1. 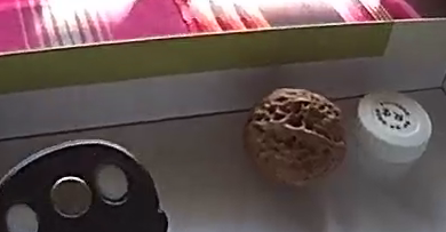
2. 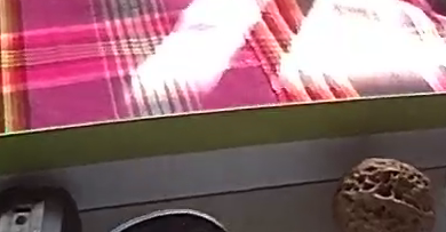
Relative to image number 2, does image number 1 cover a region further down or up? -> down
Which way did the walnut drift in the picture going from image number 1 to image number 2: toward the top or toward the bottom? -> toward the bottom
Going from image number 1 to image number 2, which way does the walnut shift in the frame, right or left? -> right
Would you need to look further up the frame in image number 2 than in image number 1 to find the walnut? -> no
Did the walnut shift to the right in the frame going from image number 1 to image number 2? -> yes
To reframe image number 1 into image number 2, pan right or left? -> left
